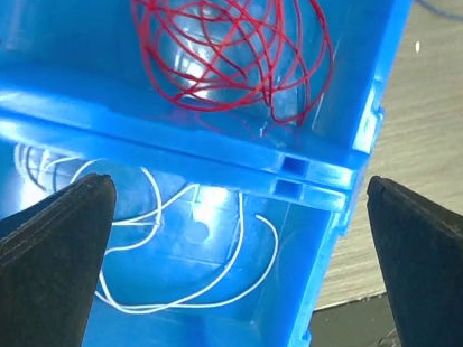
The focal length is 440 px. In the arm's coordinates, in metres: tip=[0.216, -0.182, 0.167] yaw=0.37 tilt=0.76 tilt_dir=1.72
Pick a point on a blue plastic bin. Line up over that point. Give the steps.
Blue plastic bin: at (14, 28)
Going straight down, the gripper lands at: (221, 161)
Gap right in the picture: about -0.107 m
Gap up in the picture: about 0.064 m
Picture right, in the arm's axes = (cos(yaw), sin(yaw)) = (cos(0.37), sin(0.37)) = (0.932, 0.362)
Picture up, in the arm's axes = (-sin(yaw), cos(yaw)) = (-0.362, 0.932)
Move = gap right * picture right + gap up * picture up = -0.107 * (0.932, 0.362) + 0.064 * (-0.362, 0.932) = (-0.123, 0.021) m
Goal = tip + move = (0.216, -0.182) + (-0.123, 0.021) = (0.093, -0.161) m
Length of the move = sqrt((-0.123)^2 + 0.021^2) = 0.125 m
Lined up already (within 0.02 m)? 0.125 >= 0.02, so no
